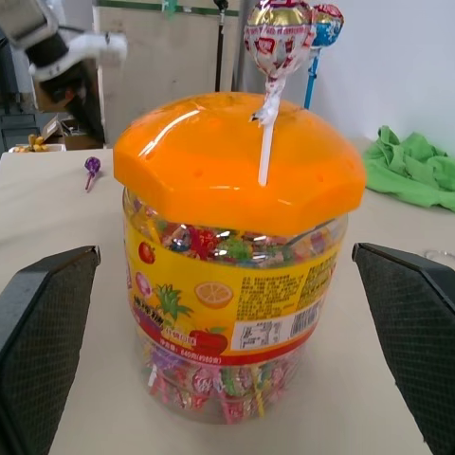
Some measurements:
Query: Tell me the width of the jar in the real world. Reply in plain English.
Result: 12.7 cm, roughly.
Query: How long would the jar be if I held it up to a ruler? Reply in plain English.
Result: 22.2 cm.
